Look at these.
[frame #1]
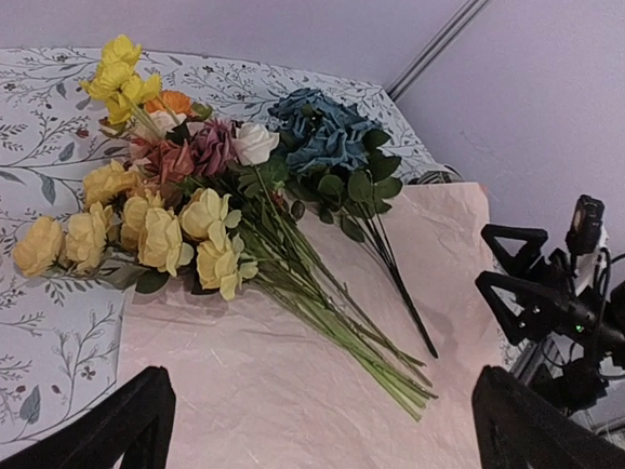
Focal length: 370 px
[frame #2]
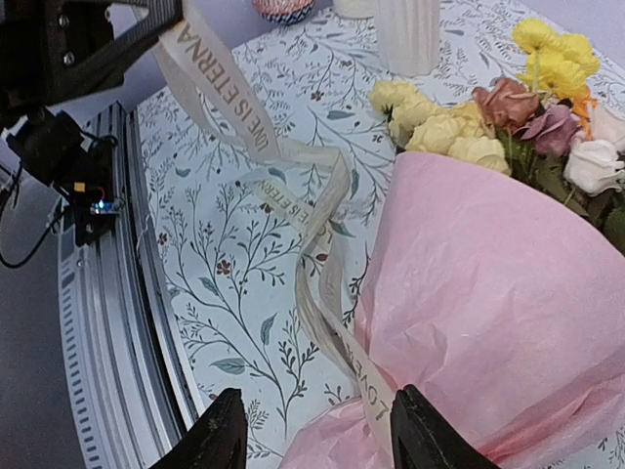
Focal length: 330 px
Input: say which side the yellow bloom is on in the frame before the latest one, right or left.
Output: left
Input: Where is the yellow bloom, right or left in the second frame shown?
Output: right
